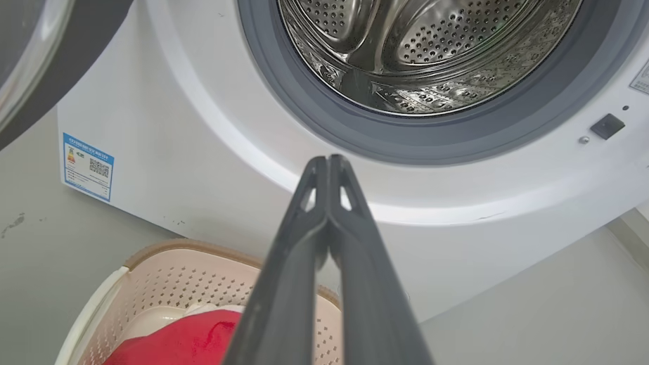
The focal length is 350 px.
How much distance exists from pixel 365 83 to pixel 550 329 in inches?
29.10

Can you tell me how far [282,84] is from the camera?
0.35 metres

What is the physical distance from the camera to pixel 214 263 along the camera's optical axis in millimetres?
443

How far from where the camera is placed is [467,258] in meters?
0.46

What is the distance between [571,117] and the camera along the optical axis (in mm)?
322

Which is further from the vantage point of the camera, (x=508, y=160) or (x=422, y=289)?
(x=422, y=289)

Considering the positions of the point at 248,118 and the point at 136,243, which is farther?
the point at 136,243

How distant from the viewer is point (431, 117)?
0.43 meters

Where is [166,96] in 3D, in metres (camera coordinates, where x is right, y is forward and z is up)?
(-0.167, 0.363, 0.091)

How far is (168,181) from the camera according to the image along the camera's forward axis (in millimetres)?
460

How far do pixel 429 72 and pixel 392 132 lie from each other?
0.38m

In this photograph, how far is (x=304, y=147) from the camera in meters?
0.41

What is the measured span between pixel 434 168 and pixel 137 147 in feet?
1.17

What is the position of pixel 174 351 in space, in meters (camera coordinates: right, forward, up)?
(-0.167, 0.409, -0.188)

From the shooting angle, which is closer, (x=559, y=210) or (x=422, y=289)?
(x=559, y=210)

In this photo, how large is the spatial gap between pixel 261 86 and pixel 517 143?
10.77 inches

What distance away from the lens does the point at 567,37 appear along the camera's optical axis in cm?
31.1

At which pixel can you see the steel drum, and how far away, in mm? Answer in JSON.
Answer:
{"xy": [422, 8], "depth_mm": 622}
